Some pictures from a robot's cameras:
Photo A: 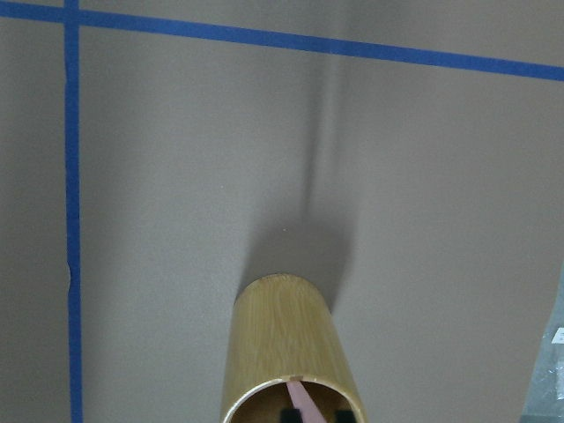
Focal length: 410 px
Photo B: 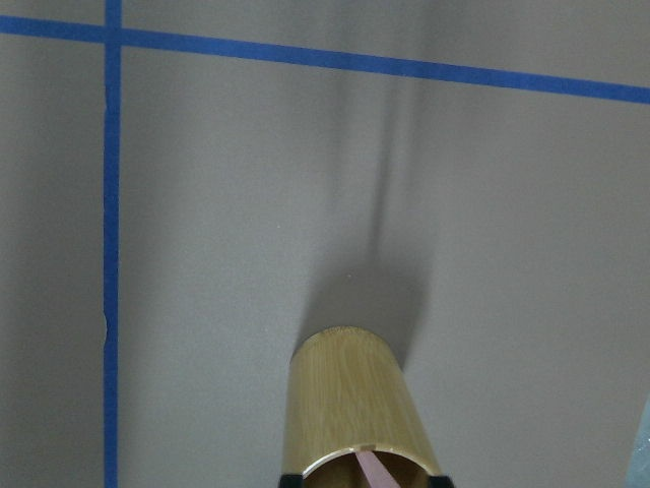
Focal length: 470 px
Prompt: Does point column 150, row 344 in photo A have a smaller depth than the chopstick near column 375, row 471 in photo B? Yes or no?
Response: No

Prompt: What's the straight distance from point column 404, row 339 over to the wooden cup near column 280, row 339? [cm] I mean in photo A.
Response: 16 cm

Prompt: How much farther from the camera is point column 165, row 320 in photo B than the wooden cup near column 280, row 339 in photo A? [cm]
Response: 9 cm

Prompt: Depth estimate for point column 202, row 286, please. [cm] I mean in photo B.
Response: 32 cm

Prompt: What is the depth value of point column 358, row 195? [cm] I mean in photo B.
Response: 31 cm

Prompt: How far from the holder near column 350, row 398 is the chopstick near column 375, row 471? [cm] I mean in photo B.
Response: 5 cm

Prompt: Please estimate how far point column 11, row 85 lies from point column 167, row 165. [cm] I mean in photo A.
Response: 12 cm

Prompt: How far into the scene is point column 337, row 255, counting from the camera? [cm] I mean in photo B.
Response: 32 cm

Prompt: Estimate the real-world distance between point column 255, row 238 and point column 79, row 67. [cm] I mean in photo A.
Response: 18 cm

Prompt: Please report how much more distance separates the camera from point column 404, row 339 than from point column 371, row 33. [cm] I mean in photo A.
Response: 6 cm

